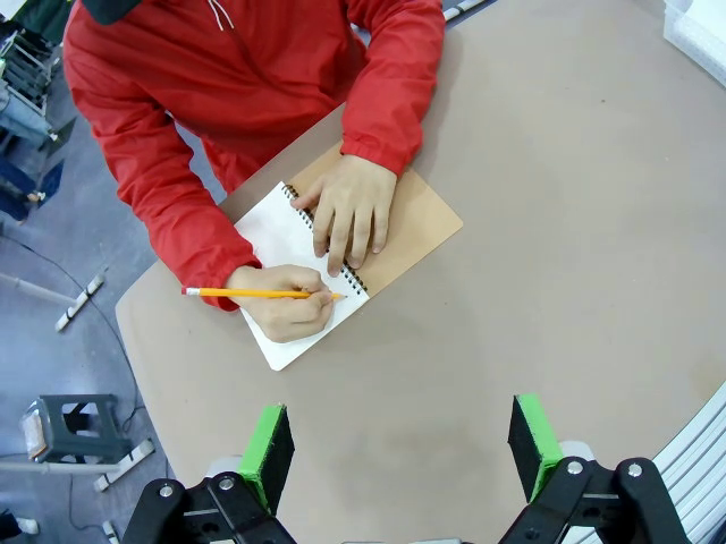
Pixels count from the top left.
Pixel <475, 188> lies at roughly 46 cm from the camera.
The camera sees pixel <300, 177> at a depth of 54 cm.
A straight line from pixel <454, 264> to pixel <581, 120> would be 25 cm long.
